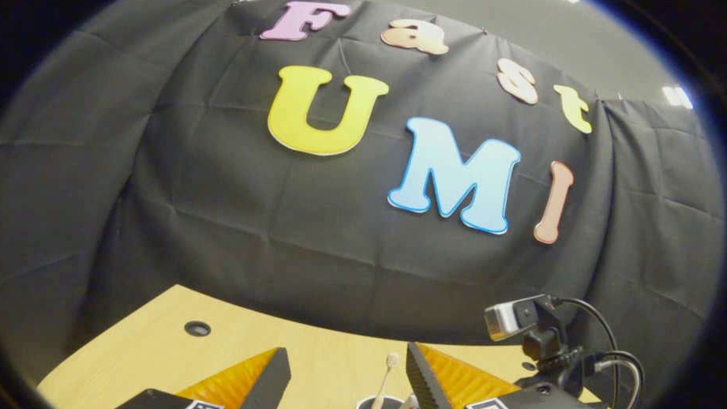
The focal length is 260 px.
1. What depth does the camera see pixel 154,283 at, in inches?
26.7
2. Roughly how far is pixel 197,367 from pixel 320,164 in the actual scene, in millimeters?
666
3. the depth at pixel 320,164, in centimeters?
74.3
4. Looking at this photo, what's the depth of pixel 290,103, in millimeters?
737
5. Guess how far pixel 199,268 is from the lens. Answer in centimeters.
70.0
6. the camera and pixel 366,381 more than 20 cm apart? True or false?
true
